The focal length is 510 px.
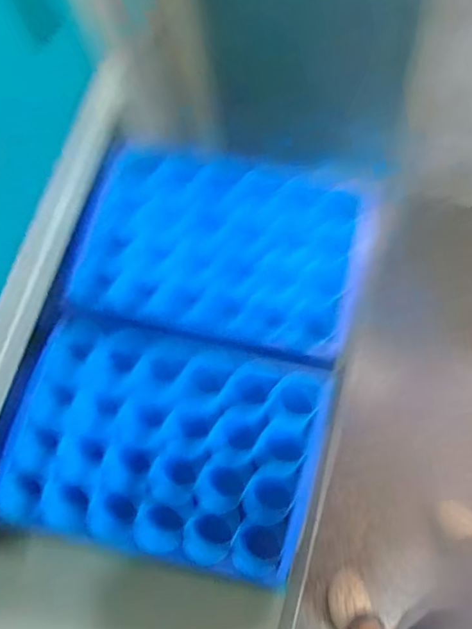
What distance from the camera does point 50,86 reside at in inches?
28.29

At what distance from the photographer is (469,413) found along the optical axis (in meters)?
1.287

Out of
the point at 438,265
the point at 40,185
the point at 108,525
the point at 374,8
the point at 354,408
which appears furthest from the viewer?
the point at 438,265

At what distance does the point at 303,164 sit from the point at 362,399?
0.595 m

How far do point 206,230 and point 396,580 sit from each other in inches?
36.94

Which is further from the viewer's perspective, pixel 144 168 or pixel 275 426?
pixel 144 168

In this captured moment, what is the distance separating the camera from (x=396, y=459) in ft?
4.149

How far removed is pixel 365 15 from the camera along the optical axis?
41.21 inches

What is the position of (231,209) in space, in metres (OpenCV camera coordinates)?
(-0.001, -0.150, 0.807)

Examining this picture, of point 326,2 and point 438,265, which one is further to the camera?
point 438,265

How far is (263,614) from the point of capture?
0.695 metres

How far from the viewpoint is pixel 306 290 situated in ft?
2.381

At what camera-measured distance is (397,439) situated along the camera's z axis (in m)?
1.280

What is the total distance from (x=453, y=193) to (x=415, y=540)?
3.269 feet

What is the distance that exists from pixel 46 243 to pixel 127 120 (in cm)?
23.4

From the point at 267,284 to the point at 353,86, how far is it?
611mm

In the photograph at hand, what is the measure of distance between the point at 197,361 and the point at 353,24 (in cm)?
76.4

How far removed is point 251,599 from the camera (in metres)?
0.706

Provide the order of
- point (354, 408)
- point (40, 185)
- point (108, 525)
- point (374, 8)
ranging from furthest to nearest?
point (354, 408), point (374, 8), point (40, 185), point (108, 525)

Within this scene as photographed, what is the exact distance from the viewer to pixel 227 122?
48.93 inches

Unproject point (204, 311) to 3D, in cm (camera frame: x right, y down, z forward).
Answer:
(-4.0, 0.2, 73.8)

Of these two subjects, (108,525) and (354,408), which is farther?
(354,408)

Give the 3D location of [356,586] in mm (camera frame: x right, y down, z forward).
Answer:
(295, 669, 1122)
